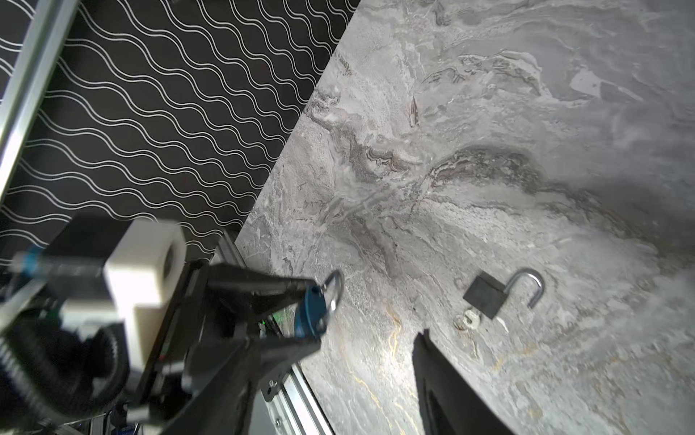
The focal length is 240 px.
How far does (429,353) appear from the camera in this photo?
0.263ft

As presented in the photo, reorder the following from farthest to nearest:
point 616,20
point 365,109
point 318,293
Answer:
point 365,109, point 616,20, point 318,293

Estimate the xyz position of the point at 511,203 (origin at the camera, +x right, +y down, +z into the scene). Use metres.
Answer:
(0.191, -0.008, 0.264)

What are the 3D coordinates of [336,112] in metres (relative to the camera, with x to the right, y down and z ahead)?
(0.001, -0.189, 0.496)

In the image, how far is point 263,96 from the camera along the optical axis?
1.886 ft

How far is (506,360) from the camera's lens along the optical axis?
0.232 metres

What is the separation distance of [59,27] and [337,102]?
426 mm

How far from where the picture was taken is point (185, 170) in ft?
1.772

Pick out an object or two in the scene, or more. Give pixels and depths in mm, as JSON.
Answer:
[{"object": "little silver key", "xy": [468, 321], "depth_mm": 257}]

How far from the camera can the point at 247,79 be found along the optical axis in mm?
539

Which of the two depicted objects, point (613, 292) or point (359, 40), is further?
point (359, 40)

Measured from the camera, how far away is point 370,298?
13.35 inches

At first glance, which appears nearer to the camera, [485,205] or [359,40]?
[485,205]

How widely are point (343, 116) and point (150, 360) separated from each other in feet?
1.442

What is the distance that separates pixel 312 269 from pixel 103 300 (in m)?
0.323

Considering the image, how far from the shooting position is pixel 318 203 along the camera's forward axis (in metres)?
0.457

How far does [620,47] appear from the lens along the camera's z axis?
240mm

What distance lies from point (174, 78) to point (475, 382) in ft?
2.090
